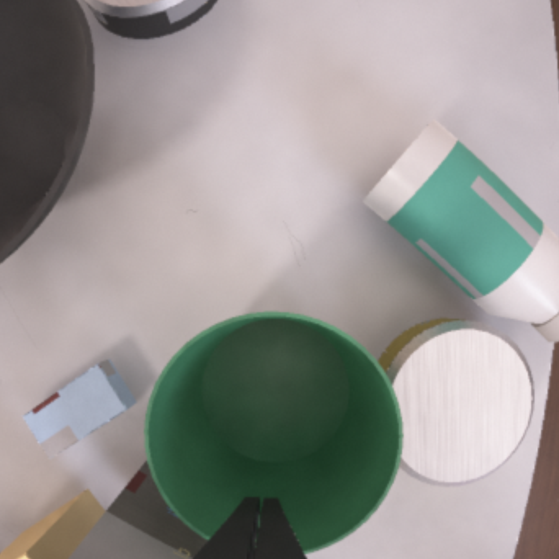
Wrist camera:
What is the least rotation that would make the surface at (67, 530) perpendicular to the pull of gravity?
about 90 deg
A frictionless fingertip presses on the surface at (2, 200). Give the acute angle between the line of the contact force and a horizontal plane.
about 90 deg
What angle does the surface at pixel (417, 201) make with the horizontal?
about 40 deg
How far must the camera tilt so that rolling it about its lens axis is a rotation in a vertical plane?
about 88 deg
